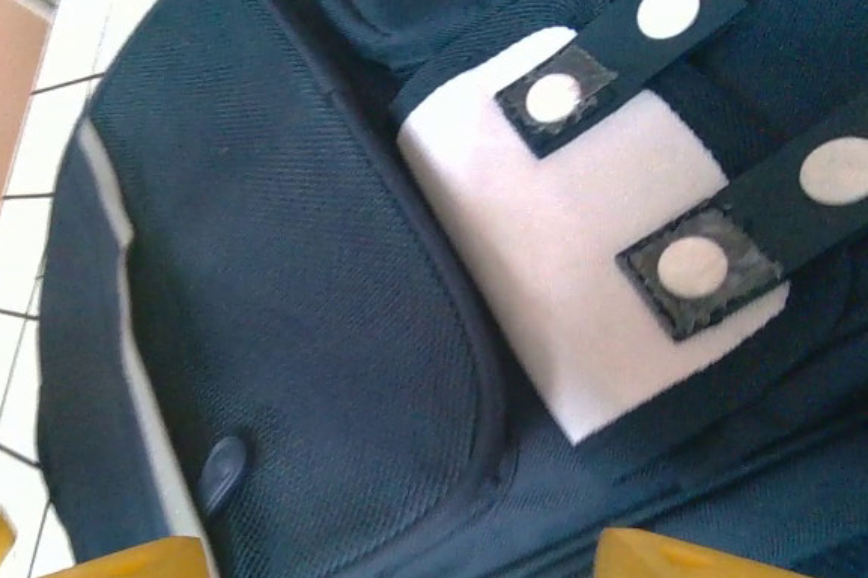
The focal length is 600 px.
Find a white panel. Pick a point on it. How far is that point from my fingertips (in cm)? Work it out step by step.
Where the fingertips would meet: at (399, 566), depth ≈ 9.3 cm
White panel: at (582, 280), depth ≈ 14.5 cm
Forward = object depth - fingertip depth = 14.5 - 9.3 = 5.2 cm
Right of the fingertips ≈ 4.6 cm
Down from the fingertips ≈ -5.0 cm
Total distance = √(forward² + right² + down²) = √(5.2² + 4.6² + (-5.0)²) = 8.6 cm
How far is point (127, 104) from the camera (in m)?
0.245
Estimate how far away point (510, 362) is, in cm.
15.2
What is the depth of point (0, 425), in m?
0.451
